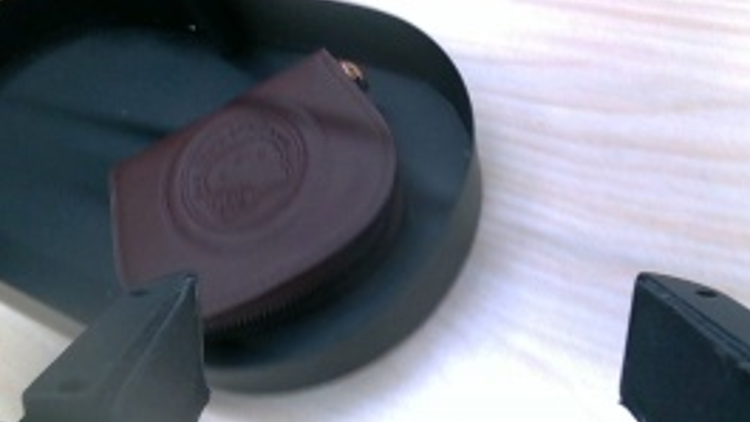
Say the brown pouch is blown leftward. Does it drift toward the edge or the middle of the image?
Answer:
the edge
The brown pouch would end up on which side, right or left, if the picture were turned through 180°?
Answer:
right
